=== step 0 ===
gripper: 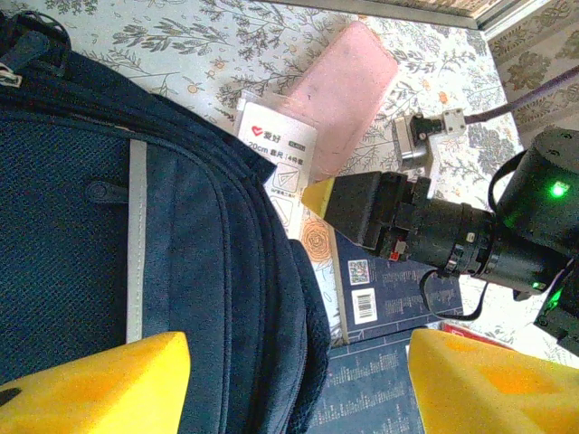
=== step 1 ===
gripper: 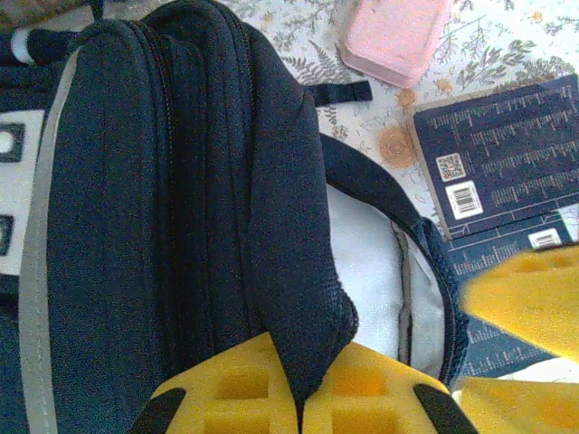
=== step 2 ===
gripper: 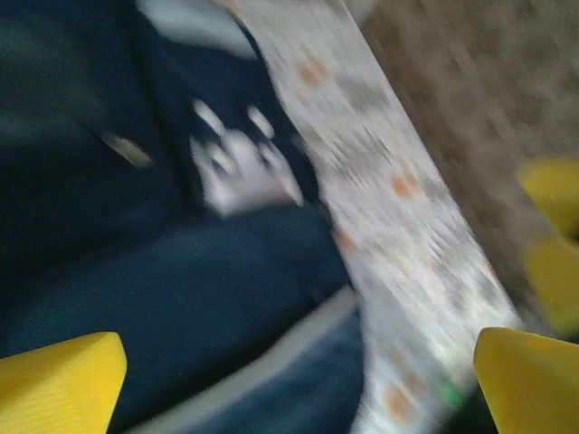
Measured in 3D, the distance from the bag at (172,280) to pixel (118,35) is 17.5 cm.
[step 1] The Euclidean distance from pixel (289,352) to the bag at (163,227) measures 6.4 cm.
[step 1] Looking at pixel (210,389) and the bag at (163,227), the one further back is the bag at (163,227).
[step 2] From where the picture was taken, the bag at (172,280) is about 21.9 cm away.
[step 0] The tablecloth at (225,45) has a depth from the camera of 35.1 cm.
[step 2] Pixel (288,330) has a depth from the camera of 25.4 cm.
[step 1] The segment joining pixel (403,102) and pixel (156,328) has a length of 34.2 cm.
